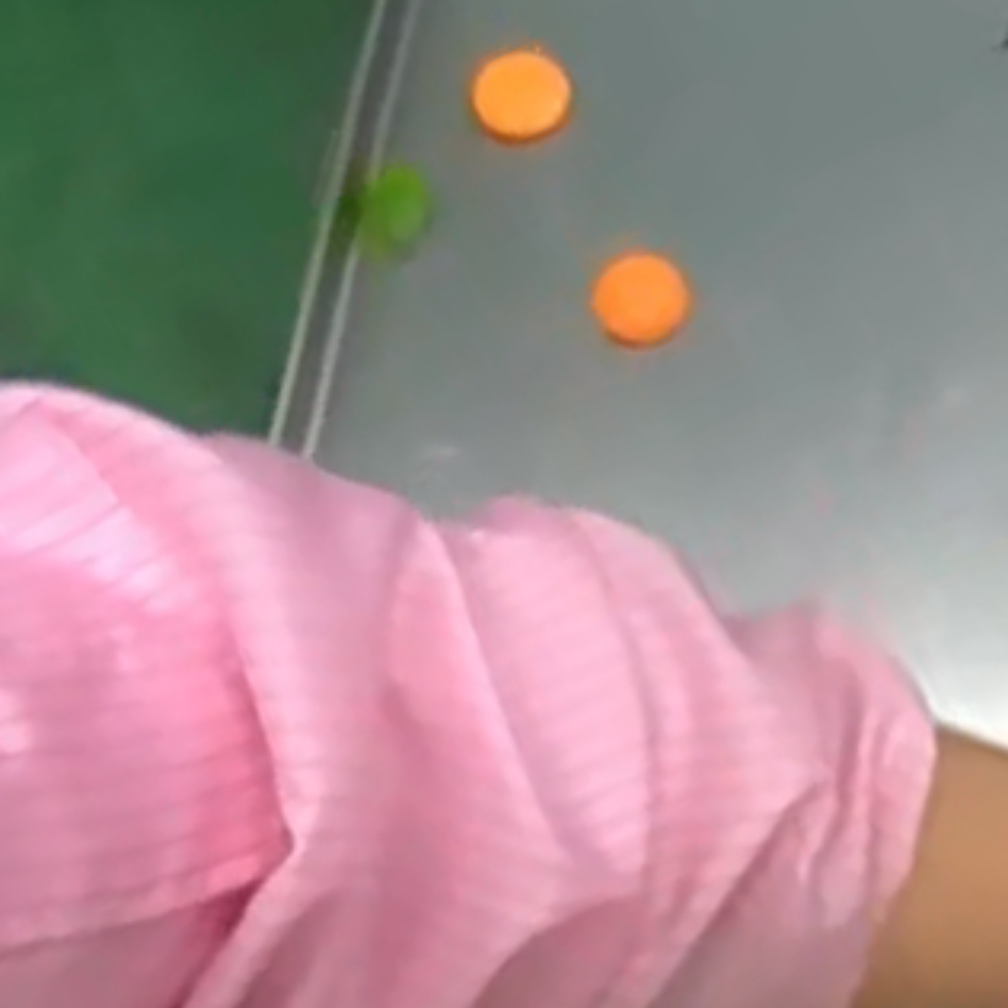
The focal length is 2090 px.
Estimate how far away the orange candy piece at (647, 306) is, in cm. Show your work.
Opposite edges: (589, 300), (692, 300)
Actual size ≈ 3.0 cm
Size in the image = 692 − 589 = 103 px
Depth = focal length × actual size / size in the image = 2090 × 3.0 / 103 = 60.9 cm
